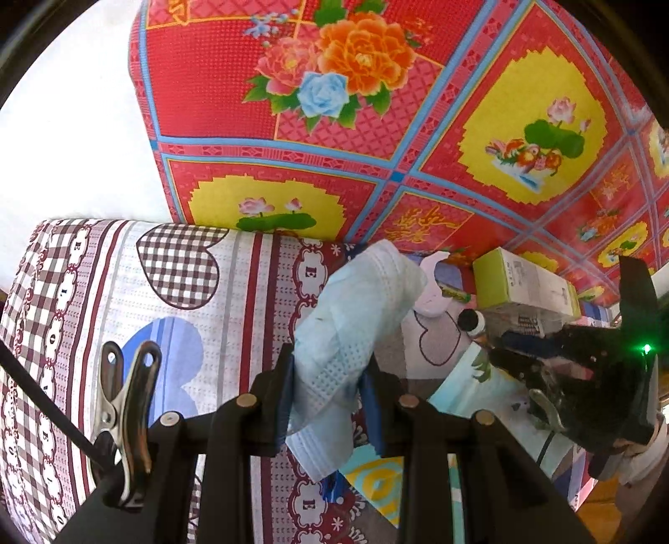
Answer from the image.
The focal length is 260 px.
farther item, the patterned bedding at [126, 293] vs the pale blue face mask at [356, 335] = patterned bedding
range to the red floral mat at [376, 126] (mm) = 107
depth to the spot at pixel [258, 395] (mm) = 82
the spot at pixel [433, 291] depth (mm) = 197
depth at the spot at pixel [373, 74] (mm) = 80
